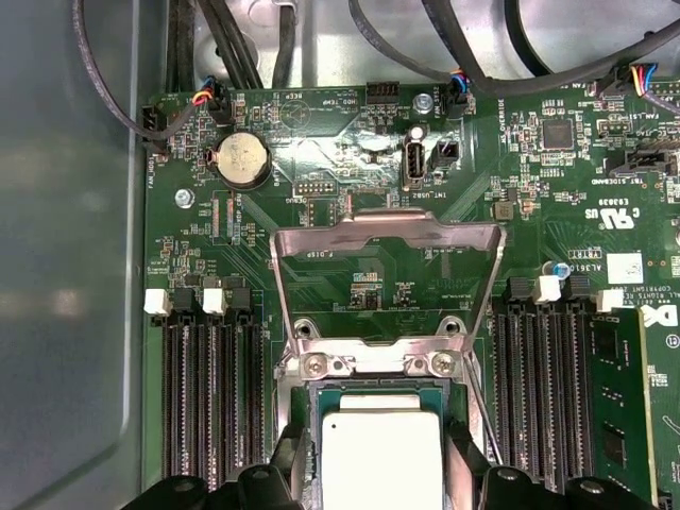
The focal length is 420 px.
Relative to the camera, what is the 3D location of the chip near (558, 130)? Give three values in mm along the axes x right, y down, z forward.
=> (85, -51, 162)
